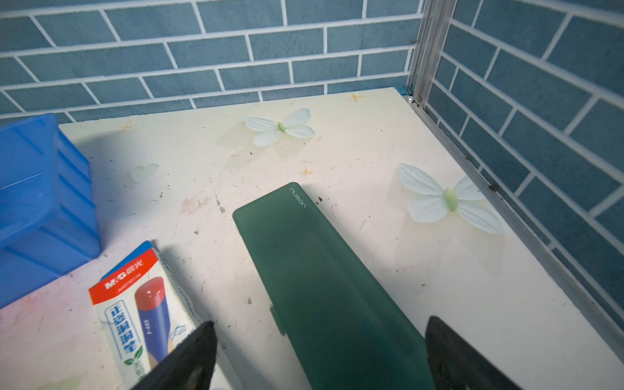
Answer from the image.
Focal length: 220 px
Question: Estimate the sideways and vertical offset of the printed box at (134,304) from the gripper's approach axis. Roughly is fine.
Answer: left 5 in and down 2 in

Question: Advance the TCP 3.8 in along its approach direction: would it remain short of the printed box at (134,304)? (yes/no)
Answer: no

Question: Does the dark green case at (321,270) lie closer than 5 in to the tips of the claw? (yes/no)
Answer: yes

